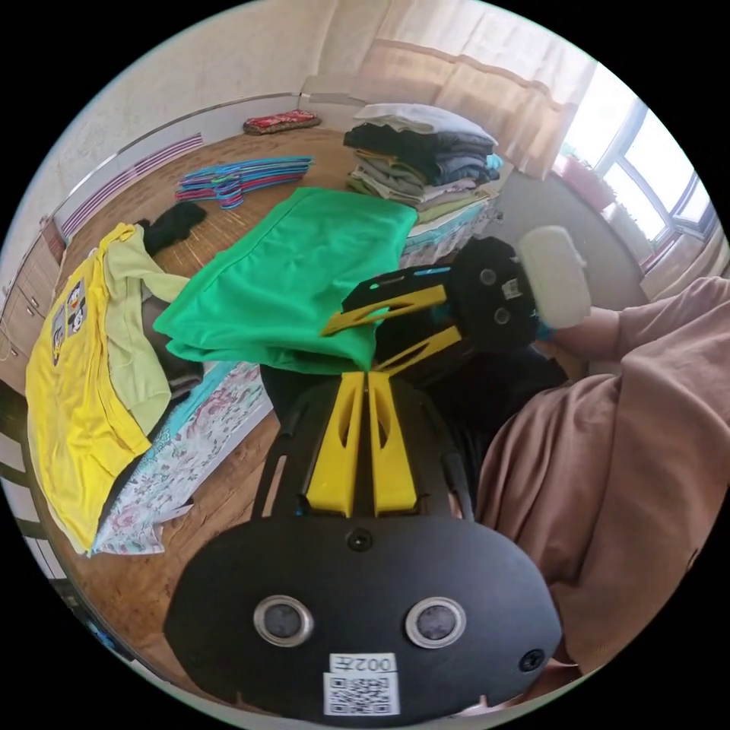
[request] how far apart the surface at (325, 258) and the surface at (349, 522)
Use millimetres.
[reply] 403 mm
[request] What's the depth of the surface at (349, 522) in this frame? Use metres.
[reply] 0.049 m
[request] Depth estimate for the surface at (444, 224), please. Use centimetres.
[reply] 63.2 cm
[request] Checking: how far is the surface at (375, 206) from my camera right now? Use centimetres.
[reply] 45.8 cm
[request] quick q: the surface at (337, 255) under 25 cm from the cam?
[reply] No
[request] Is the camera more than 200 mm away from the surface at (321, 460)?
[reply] No
